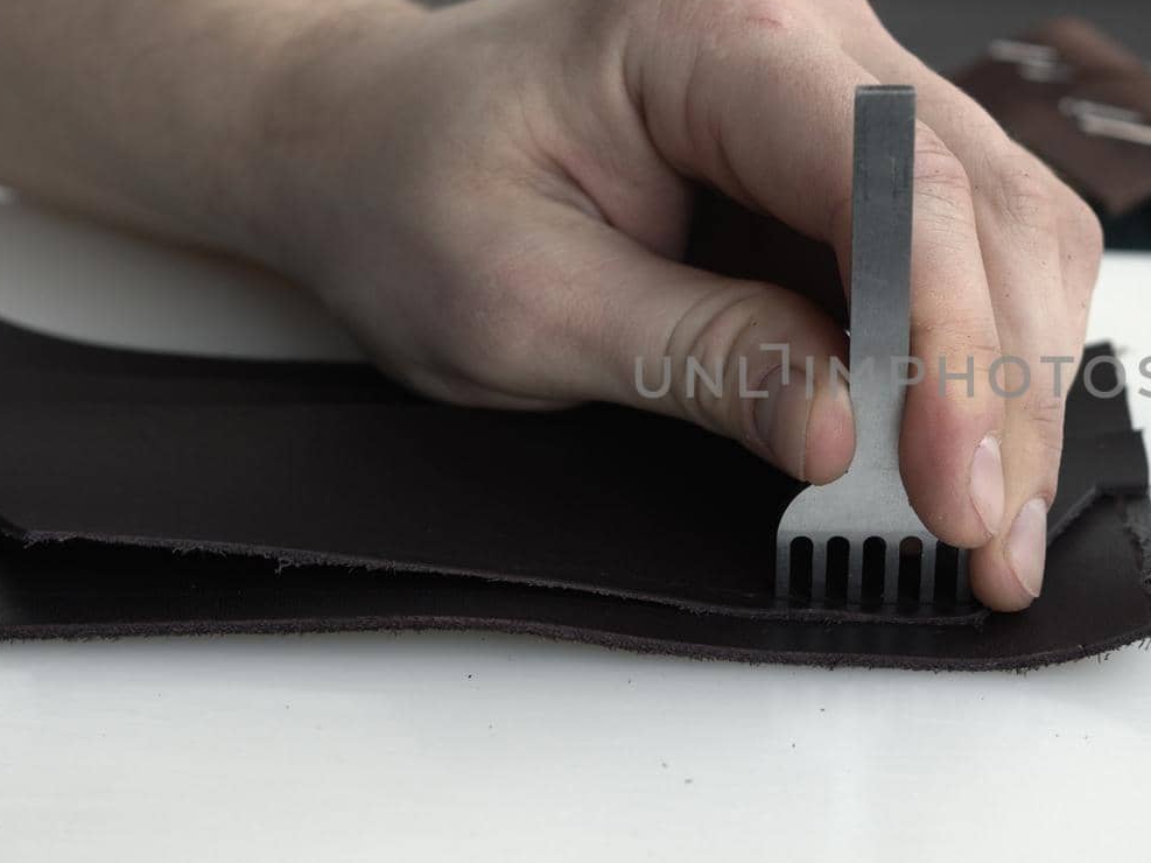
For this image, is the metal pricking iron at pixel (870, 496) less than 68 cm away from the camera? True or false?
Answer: true
